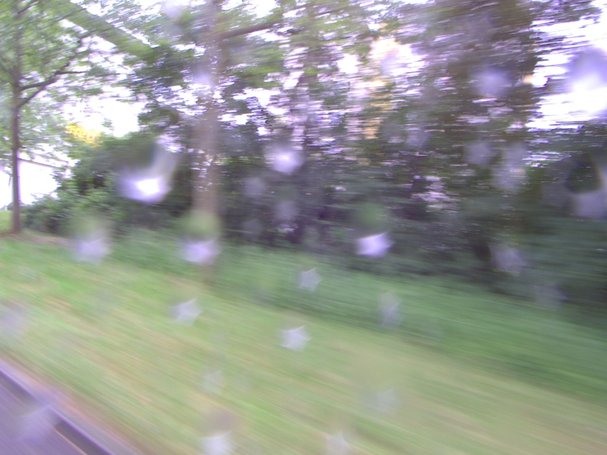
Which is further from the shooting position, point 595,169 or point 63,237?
point 63,237

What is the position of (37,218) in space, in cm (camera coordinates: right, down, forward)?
(-1241, -41, 1791)

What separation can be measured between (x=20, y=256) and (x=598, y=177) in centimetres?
1272

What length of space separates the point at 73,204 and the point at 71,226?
1.84m

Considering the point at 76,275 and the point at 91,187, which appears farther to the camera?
the point at 91,187

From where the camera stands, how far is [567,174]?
836 centimetres

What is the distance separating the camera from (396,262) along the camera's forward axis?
9128 millimetres

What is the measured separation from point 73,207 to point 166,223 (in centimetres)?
714

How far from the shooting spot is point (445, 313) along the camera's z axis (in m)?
6.09

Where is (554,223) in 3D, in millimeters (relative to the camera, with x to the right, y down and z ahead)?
(4961, -74, 7242)

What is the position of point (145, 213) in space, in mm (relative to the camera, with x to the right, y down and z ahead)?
(-6057, -497, 14604)

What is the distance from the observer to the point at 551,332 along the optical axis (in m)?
4.72

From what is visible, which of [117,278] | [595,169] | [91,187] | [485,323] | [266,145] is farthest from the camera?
[91,187]

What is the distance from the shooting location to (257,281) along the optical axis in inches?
277

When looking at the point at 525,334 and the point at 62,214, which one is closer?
the point at 525,334

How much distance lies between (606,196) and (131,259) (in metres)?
11.2

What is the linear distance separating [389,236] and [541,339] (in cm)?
514

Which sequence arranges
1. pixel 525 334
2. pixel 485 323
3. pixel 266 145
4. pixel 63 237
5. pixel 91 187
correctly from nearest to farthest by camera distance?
pixel 525 334
pixel 485 323
pixel 266 145
pixel 63 237
pixel 91 187

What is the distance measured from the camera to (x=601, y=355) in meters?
4.87

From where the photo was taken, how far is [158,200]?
15846mm

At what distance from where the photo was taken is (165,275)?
26.0 feet

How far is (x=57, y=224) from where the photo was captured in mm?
16962

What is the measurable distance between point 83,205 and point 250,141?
31.7 ft
